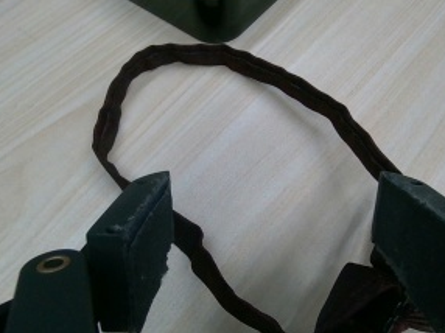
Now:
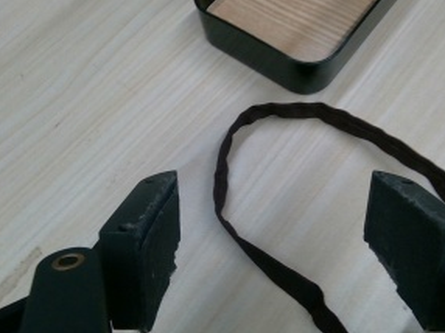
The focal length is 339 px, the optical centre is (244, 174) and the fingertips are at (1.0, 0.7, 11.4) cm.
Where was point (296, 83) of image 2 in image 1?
[204, 30]
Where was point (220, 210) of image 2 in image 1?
[106, 153]
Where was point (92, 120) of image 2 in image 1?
out of view
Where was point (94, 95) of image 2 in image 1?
out of view
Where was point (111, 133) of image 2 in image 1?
[1, 77]
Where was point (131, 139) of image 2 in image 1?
[22, 83]
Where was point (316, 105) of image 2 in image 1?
[219, 47]
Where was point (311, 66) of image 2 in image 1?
[216, 6]
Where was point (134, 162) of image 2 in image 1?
[21, 106]
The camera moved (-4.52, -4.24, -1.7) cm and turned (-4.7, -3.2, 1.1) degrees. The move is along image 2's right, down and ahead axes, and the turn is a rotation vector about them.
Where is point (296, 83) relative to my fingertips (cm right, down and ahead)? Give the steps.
Same point in image 1: (204, 30)
Lens distortion: small
Without the rotation = (204, 30) rotated by (4.7, 3.2, -1.1) degrees = (219, -3)
Parallax in y = -3 − 83 = -86 px
Pixels from centre = -3 − 174 = -177 px
Depth = (focal length × move down − pixels from centre × move ahead) ÷ parallax = (339 × (-4.24) − (-177) × (-1.7)) ÷ (-86) = (-1437.36 − 300.9) ÷ (-86) = -1738.26 ÷ (-86) = 20.2 cm
Right of the camera = (x − centre x) × depth ÷ focal length = (296 − 244) × 20.2 ÷ 339 = 3.1 cm
Down from the camera = (y − centre y) × depth ÷ focal length = (83 − 174) × 20.2 ÷ 339 = -5.4 cm
Offset = (right, down, depth) − fingertips = (3.1, -5.4, 20.2) − (1.0, 0.7, 11.4) = (2.1, -6.1, 8.8) cm
If I closed now, would that point be between the fingertips? no
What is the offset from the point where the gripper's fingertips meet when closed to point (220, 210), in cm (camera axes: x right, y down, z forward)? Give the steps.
Same point in image 1: (106, 153)
Lens distortion: small
Without the rotation = (106, 153) rotated by (4.7, 3.2, -1.1) degrees = (126, 128)
Parallax in x = 126 − 220 = -94 px
Pixels from centre = 126 − 244 = -118 px
Depth = (focal length × move right − pixels from centre × move ahead) ÷ parallax = (339 × (-4.52) − (-118) × (-1.7)) ÷ (-94) = (-1532.28 − 200.6) ÷ (-94) = -1732.88 ÷ (-94) = 18.4 cm
Right of the camera = (x − centre x) × depth ÷ focal length = (220 − 244) × 18.4 ÷ 339 = -1.3 cm
Down from the camera = (y − centre y) × depth ÷ focal length = (210 − 174) × 18.4 ÷ 339 = 2.0 cm
Offset = (right, down, depth) − fingertips = (-1.3, 2.0, 18.4) − (1.0, 0.7, 11.4) = (-2.3, 1.3, 7.0) cm
If I closed now, would that point be between the fingertips? no
